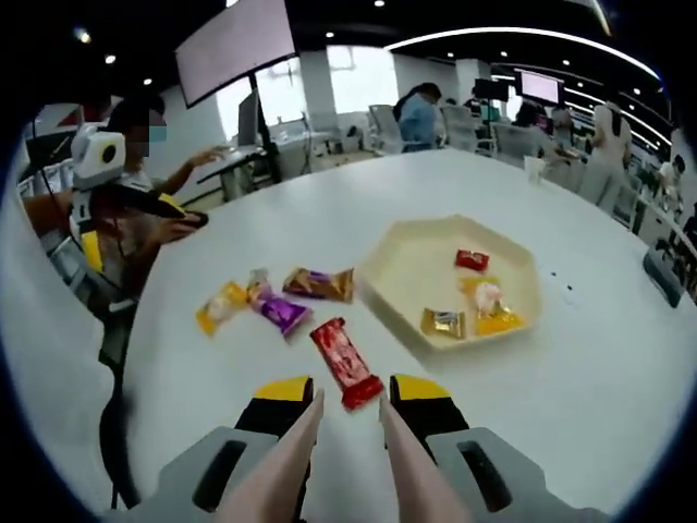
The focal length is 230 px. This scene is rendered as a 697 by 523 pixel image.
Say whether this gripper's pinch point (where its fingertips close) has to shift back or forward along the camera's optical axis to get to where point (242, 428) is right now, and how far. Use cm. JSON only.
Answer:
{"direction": "back", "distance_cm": 7.2}

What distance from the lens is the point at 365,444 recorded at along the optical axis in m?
0.13

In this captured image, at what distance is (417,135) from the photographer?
156.2cm

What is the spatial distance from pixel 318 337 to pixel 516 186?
63.5 cm

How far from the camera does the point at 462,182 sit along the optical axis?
0.51 metres

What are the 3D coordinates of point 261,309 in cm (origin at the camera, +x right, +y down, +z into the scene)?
(-10.0, 4.5, 24.0)

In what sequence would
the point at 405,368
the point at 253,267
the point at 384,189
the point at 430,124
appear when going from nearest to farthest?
the point at 405,368
the point at 253,267
the point at 384,189
the point at 430,124

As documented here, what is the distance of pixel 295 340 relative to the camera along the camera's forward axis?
0.22 metres

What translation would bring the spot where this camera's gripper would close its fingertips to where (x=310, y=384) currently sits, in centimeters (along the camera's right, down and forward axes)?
(-3.0, -0.4, -3.4)

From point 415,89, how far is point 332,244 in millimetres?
1922

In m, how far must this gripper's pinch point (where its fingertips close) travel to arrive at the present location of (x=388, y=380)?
0.06

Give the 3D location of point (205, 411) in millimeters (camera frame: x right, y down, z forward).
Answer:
(-138, 134, 153)

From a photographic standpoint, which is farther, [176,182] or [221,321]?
[176,182]

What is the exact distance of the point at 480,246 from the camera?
0.28m

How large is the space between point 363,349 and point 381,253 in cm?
12.1

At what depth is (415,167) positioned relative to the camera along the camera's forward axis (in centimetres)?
63.4

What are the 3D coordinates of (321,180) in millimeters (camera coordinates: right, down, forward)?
(-85, -249, 608)

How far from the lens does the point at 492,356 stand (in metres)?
0.17

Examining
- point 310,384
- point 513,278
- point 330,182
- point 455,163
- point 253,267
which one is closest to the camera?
point 310,384

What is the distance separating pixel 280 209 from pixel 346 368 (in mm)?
403

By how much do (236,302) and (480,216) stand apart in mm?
415

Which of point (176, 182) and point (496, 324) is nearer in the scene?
point (496, 324)

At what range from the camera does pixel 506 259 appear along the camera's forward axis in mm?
252

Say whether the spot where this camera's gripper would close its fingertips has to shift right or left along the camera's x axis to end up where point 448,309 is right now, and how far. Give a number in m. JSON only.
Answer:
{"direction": "right", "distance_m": 0.085}

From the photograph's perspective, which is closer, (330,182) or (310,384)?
(310,384)

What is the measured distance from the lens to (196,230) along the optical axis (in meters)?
0.48

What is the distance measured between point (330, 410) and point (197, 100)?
1138 mm
